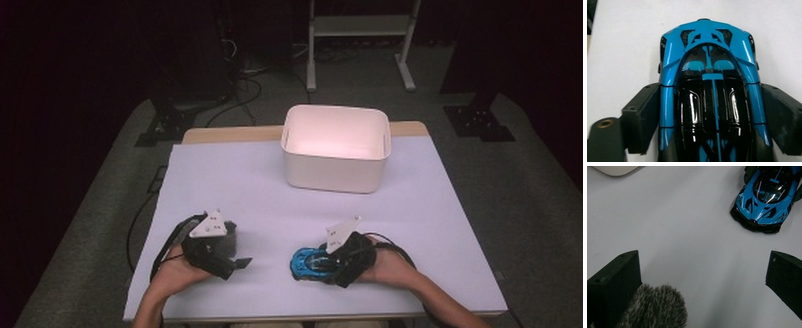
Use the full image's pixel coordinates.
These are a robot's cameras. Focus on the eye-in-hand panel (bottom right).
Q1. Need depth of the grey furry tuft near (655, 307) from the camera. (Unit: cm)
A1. 8.5 centimetres

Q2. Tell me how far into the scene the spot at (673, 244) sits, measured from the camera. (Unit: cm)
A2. 18.4 centimetres

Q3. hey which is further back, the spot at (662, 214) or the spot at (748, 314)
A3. the spot at (662, 214)

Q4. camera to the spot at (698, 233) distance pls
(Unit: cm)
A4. 19.3 centimetres

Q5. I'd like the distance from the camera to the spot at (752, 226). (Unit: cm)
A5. 19.1 centimetres

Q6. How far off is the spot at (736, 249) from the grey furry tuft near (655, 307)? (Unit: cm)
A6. 12.7 centimetres

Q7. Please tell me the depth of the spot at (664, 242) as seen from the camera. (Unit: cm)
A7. 18.6 centimetres

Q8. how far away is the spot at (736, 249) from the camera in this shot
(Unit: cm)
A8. 18.2 centimetres

